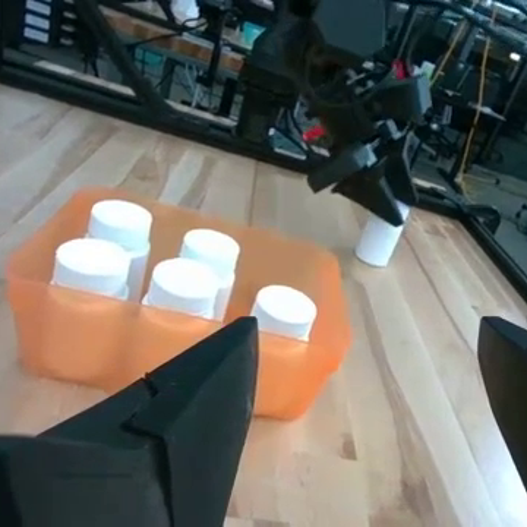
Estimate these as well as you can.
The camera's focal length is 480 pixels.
Do you know how far the fingertips are from the orange basket located at (95, 338)? A rough figure will do. Tell me briefly.

Approximately 0.19m.

